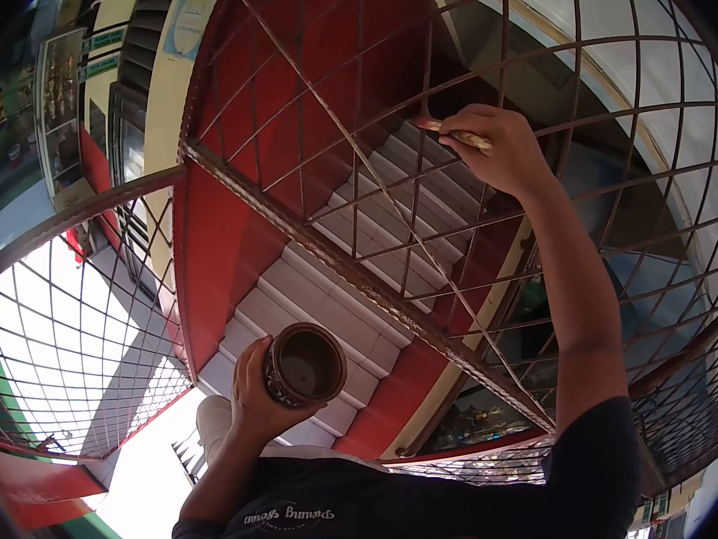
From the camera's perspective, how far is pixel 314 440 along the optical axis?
6.413ft

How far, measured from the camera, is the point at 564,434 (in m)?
0.192

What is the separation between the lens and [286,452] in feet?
1.576

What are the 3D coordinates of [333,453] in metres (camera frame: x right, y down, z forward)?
(-0.056, 0.405, 0.512)

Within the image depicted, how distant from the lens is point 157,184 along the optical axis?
501 millimetres

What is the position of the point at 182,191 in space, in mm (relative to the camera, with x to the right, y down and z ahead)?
(-452, -204, 585)

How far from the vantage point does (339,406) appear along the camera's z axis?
2.168 metres

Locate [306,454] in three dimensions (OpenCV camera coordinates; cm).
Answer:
(-11.3, 40.0, 49.4)

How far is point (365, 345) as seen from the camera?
2.397 meters

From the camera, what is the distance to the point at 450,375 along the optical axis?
1.321 m

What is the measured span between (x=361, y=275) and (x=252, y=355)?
0.295 metres

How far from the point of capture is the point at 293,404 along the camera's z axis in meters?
0.309

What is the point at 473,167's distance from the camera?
26.2cm
